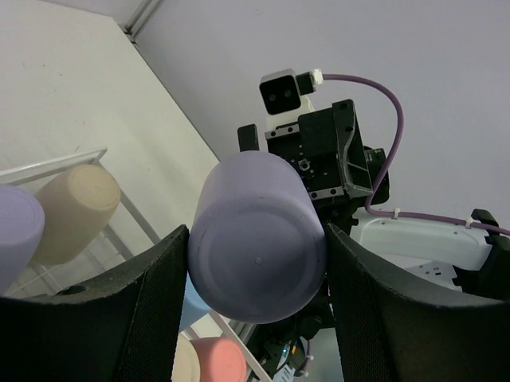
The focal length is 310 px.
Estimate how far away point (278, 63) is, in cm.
73.4
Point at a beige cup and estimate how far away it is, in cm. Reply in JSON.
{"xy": [80, 199], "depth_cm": 27.9}
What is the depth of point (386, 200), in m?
0.404
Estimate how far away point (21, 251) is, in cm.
23.3
